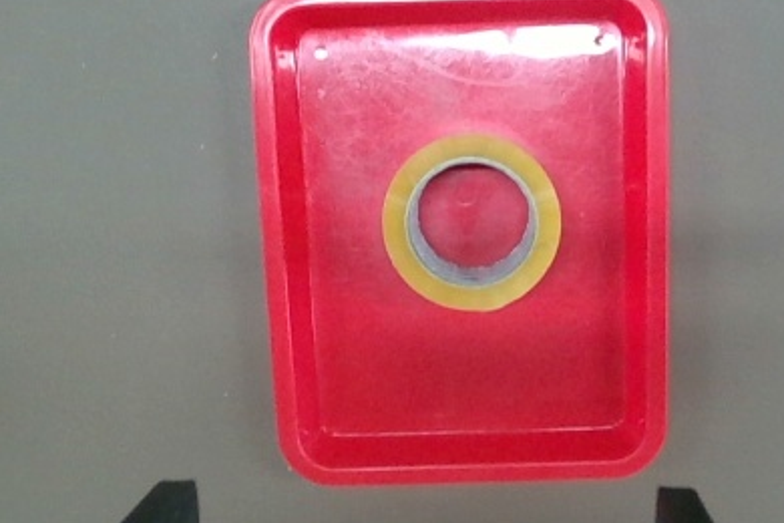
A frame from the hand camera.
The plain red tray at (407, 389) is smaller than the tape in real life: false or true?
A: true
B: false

B

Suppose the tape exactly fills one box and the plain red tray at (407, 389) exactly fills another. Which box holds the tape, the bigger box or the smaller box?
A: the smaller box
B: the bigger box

A

